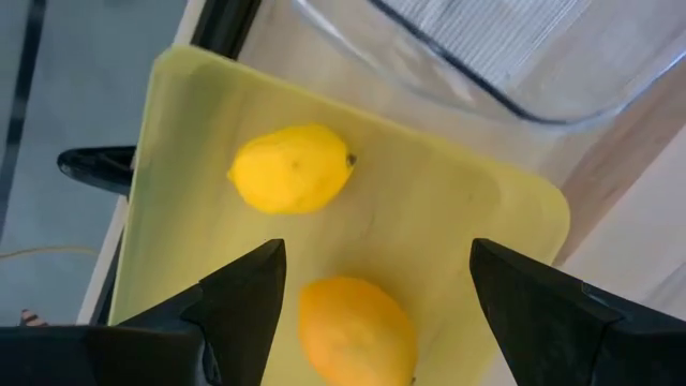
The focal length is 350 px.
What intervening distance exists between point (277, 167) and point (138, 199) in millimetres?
81

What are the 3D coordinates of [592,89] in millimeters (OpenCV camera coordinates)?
(123, -54, 172)

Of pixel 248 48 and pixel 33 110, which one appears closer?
pixel 248 48

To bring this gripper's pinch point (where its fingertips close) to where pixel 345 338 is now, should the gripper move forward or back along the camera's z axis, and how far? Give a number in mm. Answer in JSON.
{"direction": "forward", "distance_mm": 68}

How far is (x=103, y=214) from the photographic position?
4.586 ft

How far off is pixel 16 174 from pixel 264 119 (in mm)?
1852

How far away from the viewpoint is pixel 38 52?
130.5 centimetres

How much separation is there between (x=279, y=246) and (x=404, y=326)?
11.6 cm

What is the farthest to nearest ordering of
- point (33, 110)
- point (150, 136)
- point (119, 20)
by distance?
1. point (33, 110)
2. point (119, 20)
3. point (150, 136)

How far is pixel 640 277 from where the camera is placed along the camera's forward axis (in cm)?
18.3

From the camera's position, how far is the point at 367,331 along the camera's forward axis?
17.7 cm

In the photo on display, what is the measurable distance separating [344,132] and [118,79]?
1.381 metres

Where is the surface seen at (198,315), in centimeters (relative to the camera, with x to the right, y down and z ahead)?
(-2.6, 2.1, 6.2)

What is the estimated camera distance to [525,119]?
7.17 inches

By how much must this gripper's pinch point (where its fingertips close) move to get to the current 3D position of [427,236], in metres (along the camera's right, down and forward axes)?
(0.038, 0.005, 0.097)

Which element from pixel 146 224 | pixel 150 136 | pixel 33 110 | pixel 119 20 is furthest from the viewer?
pixel 33 110

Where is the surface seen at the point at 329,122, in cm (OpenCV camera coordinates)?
(-1.0, -4.4, 20.7)

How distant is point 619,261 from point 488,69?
0.407ft

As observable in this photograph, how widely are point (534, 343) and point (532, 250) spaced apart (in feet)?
0.438

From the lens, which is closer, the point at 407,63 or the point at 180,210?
the point at 407,63

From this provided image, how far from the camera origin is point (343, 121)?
206 mm

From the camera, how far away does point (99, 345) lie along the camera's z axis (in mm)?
38

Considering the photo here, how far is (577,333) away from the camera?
63mm

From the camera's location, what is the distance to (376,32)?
192mm

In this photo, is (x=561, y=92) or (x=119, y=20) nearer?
(x=561, y=92)

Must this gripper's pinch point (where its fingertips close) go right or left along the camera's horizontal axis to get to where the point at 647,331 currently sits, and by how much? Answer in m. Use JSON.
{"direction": "right", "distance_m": 0.037}

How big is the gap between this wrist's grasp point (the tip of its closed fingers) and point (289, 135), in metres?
0.091
